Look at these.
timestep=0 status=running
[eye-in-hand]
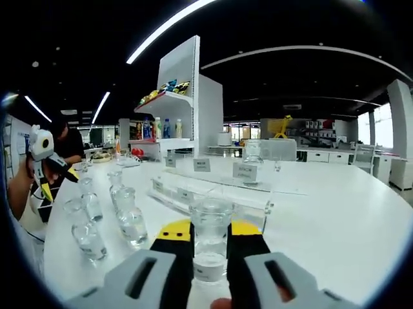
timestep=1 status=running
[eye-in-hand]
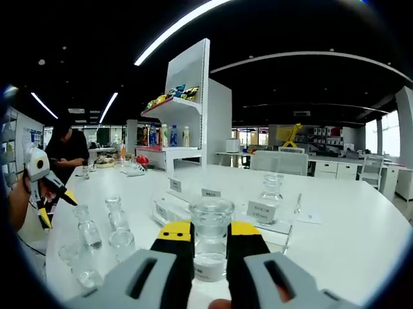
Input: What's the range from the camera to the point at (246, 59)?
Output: 2.21 m, roughly.
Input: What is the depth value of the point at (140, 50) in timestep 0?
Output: Roughly 1.63 m from the viewpoint.
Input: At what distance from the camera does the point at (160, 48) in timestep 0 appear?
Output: 1.97 m.
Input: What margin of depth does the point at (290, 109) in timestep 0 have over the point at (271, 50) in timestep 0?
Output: The point at (290, 109) in timestep 0 is 2.76 m farther back.
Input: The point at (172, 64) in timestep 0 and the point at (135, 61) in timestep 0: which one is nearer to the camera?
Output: The point at (172, 64) in timestep 0, I think.
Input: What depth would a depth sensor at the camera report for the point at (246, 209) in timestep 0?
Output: Roughly 0.21 m from the viewpoint.
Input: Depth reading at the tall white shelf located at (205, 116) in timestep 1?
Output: 1.15 m or so.
